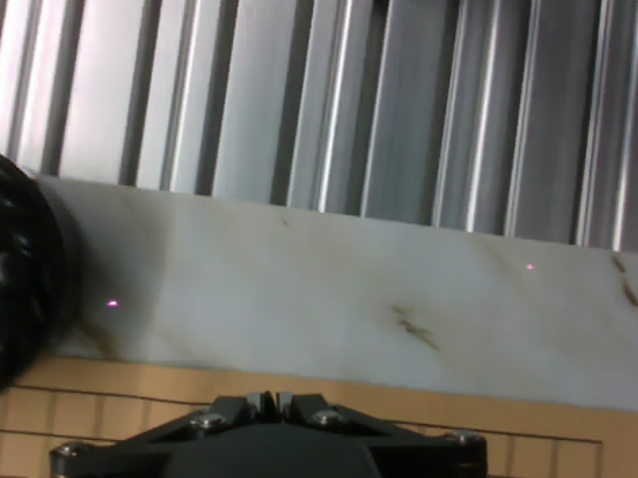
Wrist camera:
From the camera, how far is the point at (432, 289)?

About 325 mm

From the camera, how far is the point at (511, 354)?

About 327 mm

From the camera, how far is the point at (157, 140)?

About 317 mm

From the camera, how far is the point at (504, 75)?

About 336 mm

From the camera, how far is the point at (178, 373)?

About 309 mm

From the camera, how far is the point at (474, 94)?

About 335 mm

